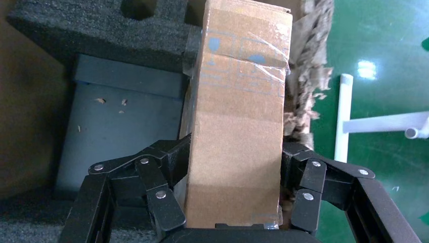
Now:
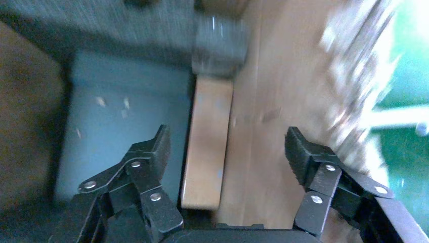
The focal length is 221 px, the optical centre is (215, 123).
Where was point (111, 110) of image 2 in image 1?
[109, 108]
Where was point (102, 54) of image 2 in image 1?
[102, 58]
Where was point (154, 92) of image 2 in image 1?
[149, 93]
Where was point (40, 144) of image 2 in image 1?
[44, 137]
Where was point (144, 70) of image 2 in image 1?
[140, 73]
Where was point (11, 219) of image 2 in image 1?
[16, 204]
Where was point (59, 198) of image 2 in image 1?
[61, 186]
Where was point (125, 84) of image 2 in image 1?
[122, 85]
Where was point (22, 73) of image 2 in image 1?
[30, 73]
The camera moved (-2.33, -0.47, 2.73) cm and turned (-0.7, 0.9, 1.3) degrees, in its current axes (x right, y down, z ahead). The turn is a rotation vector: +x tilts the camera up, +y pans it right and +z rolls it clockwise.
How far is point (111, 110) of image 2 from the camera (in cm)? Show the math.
Same point in image 1: (109, 108)
Lens distortion: small
With the camera's turn undone = (109, 108) rotated by (0.7, -0.9, -1.3) degrees = (104, 108)
Parallax in x = 104 - 111 = -7 px, too small to triangulate
Estimated depth ≈ 32.5 cm
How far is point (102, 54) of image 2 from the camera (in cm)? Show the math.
Same point in image 1: (102, 58)
Lens distortion: small
With the camera's turn undone = (102, 58) rotated by (0.7, -0.9, -1.3) degrees = (96, 57)
Parallax in x = 96 - 102 = -6 px, too small to triangulate
Estimated depth ≈ 30.2 cm
